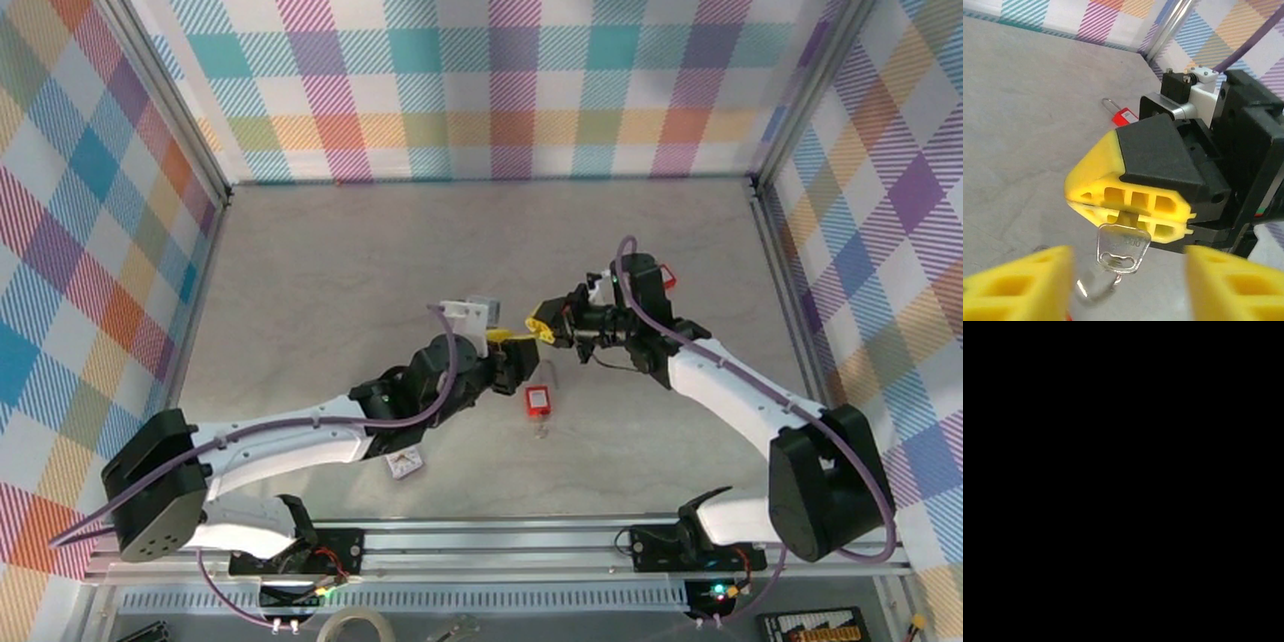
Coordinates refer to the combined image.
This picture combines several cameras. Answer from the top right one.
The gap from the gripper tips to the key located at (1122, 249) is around 4 cm.
